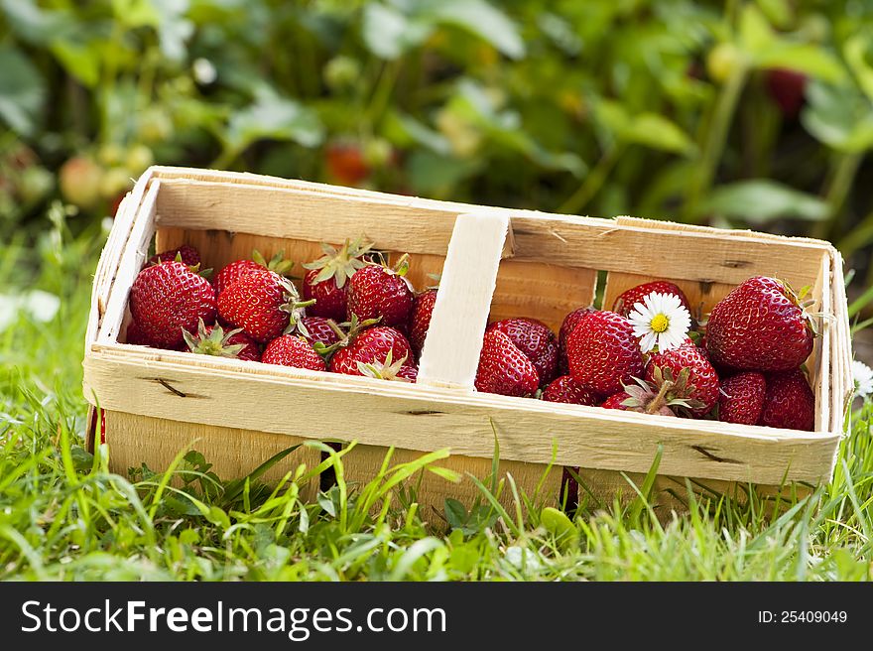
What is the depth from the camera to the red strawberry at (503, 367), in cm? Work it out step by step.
Opposite edges: (499, 330), (499, 395)
Real size across the view: about 2.6 cm
Size in pixels = 395 - 330 = 65 px
Focal length: about 2710 px
Depth = focal length * real size / size in pixels = 2710 * 2.6 / 65 = 108.4 cm
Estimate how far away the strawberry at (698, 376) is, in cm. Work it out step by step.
Opposite edges: (652, 355), (716, 405)
Real size across the view: about 3.3 cm
Size in pixels = sqrt((716 - 652)^2 + (405 - 355)^2) = 81 px
Depth = focal length * real size / size in pixels = 2710 * 3.3 / 81 = 110.4 cm
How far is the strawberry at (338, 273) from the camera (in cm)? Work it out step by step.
Opposite edges: (346, 239), (318, 316)
Real size across the view: about 3.5 cm
Size in pixels = sqrt((346 - 318)^2 + (316 - 239)^2) = 82 px
Depth = focal length * real size / size in pixels = 2710 * 3.5 / 82 = 115.7 cm
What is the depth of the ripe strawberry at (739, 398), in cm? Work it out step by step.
Opposite edges: (742, 372), (742, 424)
Real size across the view: about 2.1 cm
Size in pixels = 424 - 372 = 52 px
Depth = focal length * real size / size in pixels = 2710 * 2.1 / 52 = 109.4 cm
